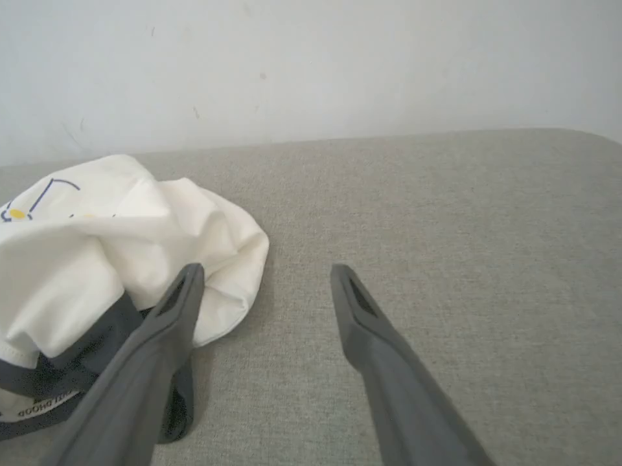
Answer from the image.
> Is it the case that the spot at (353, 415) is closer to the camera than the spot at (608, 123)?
yes
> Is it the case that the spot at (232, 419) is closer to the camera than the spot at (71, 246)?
no
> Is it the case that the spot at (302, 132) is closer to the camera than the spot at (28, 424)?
no
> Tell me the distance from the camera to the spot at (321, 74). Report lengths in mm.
~478 mm
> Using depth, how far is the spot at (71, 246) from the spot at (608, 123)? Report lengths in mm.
~710 mm
